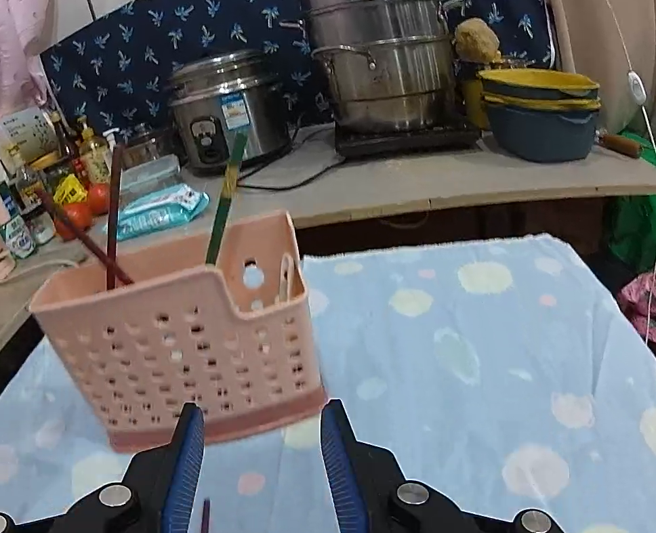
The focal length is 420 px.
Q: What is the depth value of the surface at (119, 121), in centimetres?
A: It's roughly 112.8 cm from the lens.
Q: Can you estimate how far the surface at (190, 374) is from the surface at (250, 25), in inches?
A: My estimate is 39.5 in.
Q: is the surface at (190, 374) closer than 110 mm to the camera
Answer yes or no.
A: no
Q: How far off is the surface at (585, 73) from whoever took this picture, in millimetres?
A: Depth: 850 mm.
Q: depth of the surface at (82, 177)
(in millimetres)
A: Roughly 942 mm.
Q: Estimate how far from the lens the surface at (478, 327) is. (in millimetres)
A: 368 mm from the camera.
